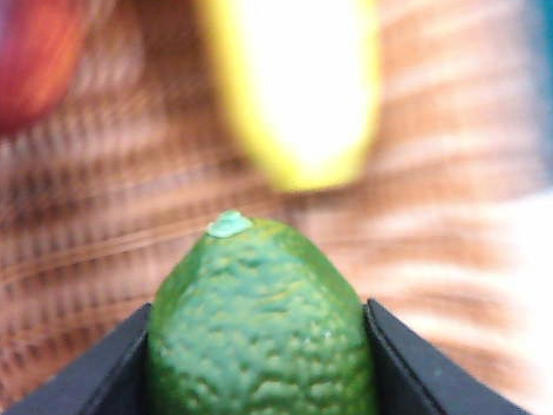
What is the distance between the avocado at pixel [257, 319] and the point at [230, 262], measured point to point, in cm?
1.3cm

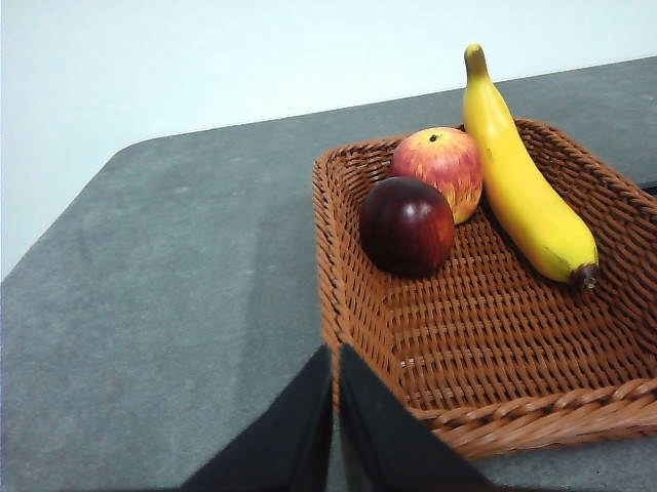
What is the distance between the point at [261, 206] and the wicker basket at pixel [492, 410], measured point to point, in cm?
33.2cm

